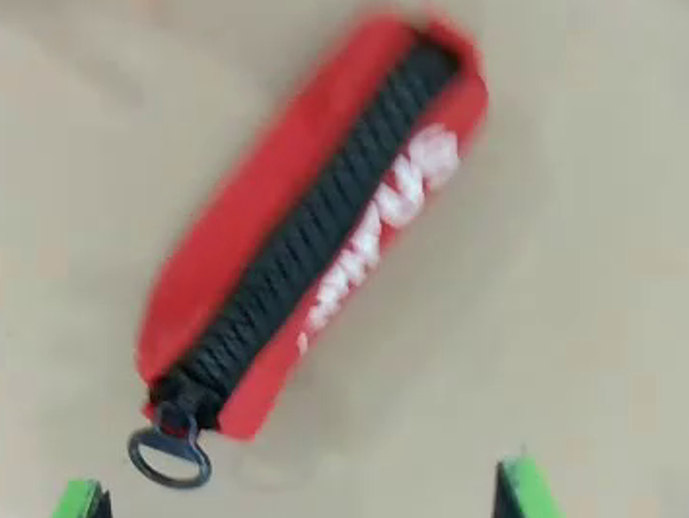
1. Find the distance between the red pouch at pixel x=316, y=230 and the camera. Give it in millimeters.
The camera is 266mm from the red pouch at pixel x=316, y=230.
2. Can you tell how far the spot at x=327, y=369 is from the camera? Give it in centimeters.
Its depth is about 37.8cm.
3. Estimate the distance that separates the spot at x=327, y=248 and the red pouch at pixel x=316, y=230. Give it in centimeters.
That's roughly 0.8cm.
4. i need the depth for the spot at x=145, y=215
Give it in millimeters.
354mm from the camera.
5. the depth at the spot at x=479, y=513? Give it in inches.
15.9in or so.
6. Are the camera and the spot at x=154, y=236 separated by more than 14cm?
yes
